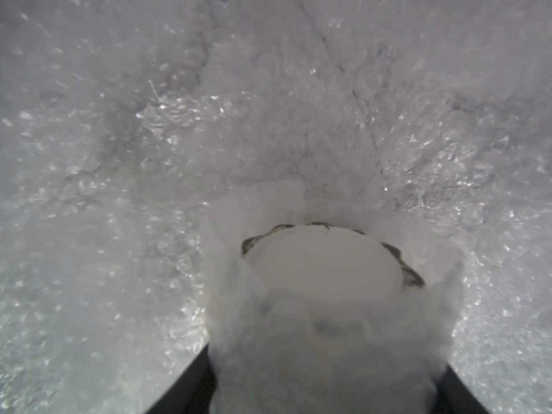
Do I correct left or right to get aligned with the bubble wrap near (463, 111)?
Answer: right
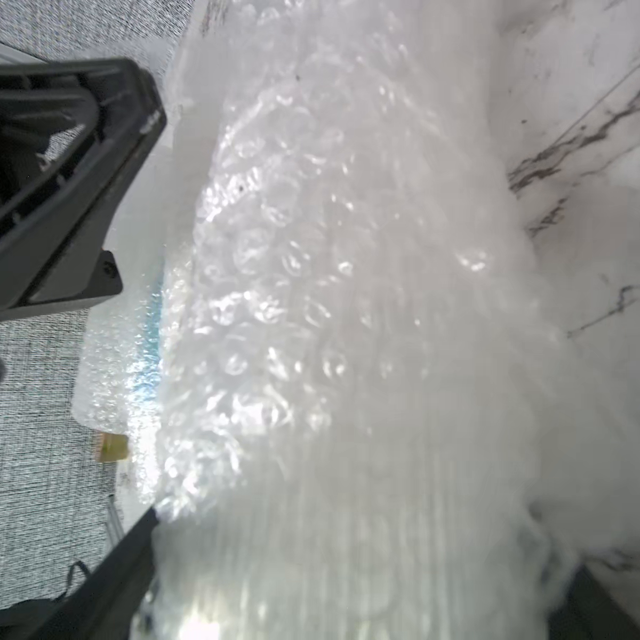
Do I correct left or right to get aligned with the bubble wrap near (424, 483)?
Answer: right
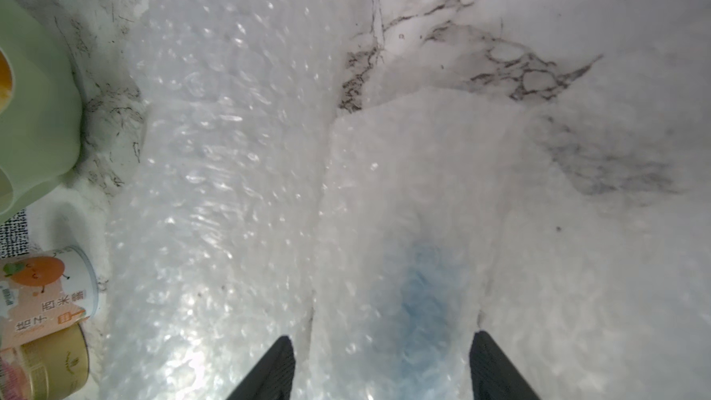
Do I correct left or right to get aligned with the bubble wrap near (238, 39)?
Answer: left
